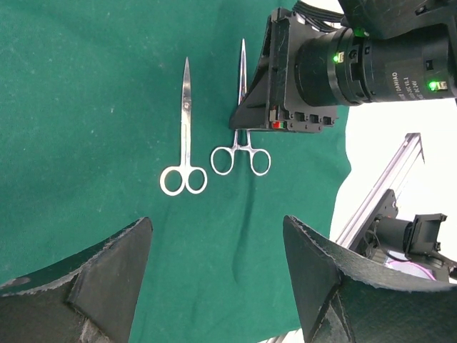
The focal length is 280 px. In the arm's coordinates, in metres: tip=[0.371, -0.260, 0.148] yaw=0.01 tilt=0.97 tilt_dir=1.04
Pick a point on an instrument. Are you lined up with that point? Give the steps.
Instrument: pixel (184, 168)
Where the gripper would land, going straight down: (135, 193)
Gap right in the picture ≈ 0.048 m
Gap up in the picture ≈ 0.022 m
Picture right, in the arm's axes = (cos(yaw), sin(yaw)) = (cos(0.01), sin(0.01)) = (1.000, 0.010)
Picture up, in the arm's axes = (-sin(yaw), cos(yaw)) = (-0.010, 1.000)
Move = gap right * picture right + gap up * picture up = 0.048 * (1.000, 0.010) + 0.022 * (-0.010, 1.000) = (0.048, 0.022) m
Goal = tip + move = (0.371, -0.260) + (0.048, 0.022) = (0.419, -0.238) m
Length of the move = sqrt(0.048^2 + 0.022^2) = 0.053 m
Lined up (within 0.02 m)? 0.053 >= 0.02, so no
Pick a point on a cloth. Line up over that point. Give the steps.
Cloth: pixel (91, 71)
Where the gripper would land, going straight down: (135, 193)
Gap right in the picture ≈ -0.036 m
Gap up in the picture ≈ 0.100 m
Picture right, in the arm's axes = (cos(yaw), sin(yaw)) = (cos(0.01), sin(0.01)) = (1.000, 0.010)
Picture up, in the arm's axes = (-sin(yaw), cos(yaw)) = (-0.010, 1.000)
Move = gap right * picture right + gap up * picture up = -0.036 * (1.000, 0.010) + 0.100 * (-0.010, 1.000) = (-0.037, 0.100) m
Goal = tip + move = (0.371, -0.260) + (-0.037, 0.100) = (0.334, -0.160) m
Length of the move = sqrt((-0.037)^2 + 0.100^2) = 0.107 m
Already lined up (within 0.02 m)? 0.107 >= 0.02, so no
